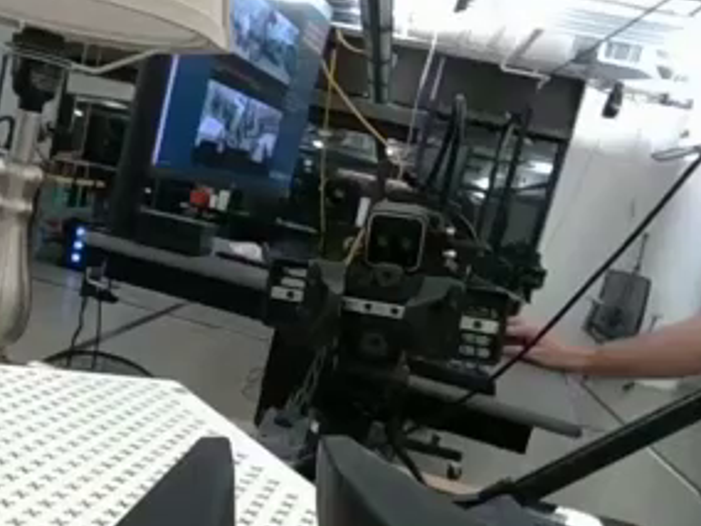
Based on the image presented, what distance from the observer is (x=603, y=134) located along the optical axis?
4.977 m

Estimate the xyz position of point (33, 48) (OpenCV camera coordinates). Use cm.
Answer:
(-22.8, -15.5, 55.4)

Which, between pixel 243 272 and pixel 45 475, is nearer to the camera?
pixel 45 475

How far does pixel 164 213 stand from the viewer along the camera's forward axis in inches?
49.40

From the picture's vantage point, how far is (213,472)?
0.089m

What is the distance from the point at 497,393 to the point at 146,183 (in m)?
0.608

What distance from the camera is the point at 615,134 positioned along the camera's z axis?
16.323 ft

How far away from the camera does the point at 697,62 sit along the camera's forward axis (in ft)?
16.326

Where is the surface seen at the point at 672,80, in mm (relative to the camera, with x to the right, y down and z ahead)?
(1765, -1013, 5000)

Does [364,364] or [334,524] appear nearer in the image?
[334,524]

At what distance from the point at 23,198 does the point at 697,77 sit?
4.994m

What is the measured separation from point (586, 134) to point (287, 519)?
4906 mm

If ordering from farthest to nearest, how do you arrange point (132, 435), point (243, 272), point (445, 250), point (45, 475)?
point (243, 272) > point (445, 250) > point (132, 435) > point (45, 475)

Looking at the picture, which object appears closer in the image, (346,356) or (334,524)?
(334,524)

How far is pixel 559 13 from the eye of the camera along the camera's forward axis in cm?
493.8

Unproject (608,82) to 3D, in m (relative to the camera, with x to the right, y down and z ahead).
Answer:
(1.426, -1.014, 5.001)

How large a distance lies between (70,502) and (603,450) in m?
0.623

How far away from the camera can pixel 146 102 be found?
1.153 m

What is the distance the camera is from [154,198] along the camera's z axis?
4.015 feet

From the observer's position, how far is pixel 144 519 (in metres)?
0.075

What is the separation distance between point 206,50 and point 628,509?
64.0cm

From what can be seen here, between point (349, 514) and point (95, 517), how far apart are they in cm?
22.4

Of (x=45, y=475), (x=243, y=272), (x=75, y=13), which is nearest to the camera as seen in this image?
(x=45, y=475)
